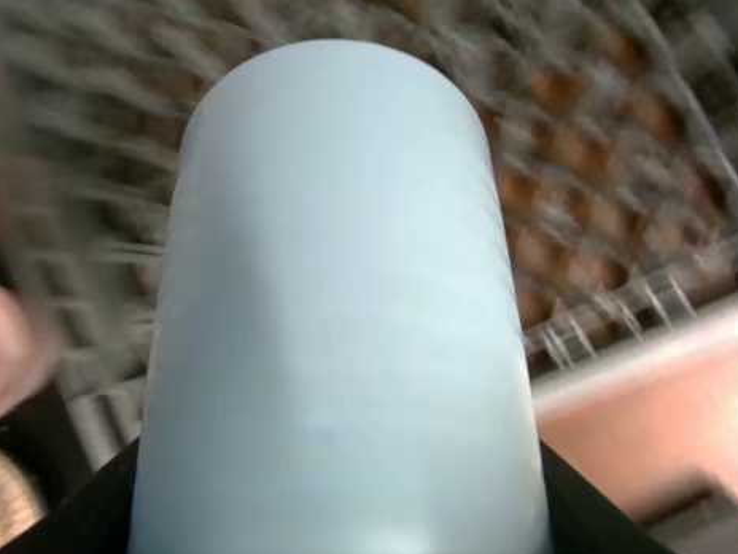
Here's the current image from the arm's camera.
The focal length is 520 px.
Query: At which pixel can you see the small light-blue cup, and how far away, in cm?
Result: (337, 306), 6.7 cm
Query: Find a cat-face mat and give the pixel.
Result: No cat-face mat in view, so I can't say.
